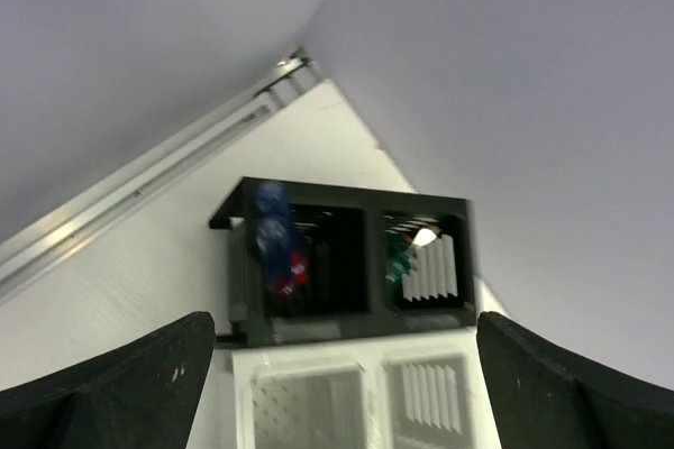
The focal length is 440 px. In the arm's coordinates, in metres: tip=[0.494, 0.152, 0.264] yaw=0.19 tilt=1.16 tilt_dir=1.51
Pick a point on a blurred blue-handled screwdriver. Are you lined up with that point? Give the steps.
Blurred blue-handled screwdriver: at (270, 221)
Spot straight below the gripper: (241, 339)
Offset right in the image ~ 0.007 m
Offset up in the image ~ 0.068 m
Image right, in the arm's axes = (cos(yaw), sin(yaw)) = (cos(0.19), sin(0.19)) = (0.982, 0.189)
Image up, in the arm's axes = (-sin(yaw), cos(yaw)) = (-0.189, 0.982)
Move = offset right * image right + offset up * image up = 0.007 * (0.982, 0.189) + 0.068 * (-0.189, 0.982) = (-0.006, 0.068) m
Target = tip + move = (0.494, 0.152) + (-0.006, 0.068) = (0.488, 0.220) m
Length of the move = sqrt((-0.006)**2 + 0.068**2) = 0.068 m
Lined up (within 0.02 m)? 0.068 >= 0.02, so no
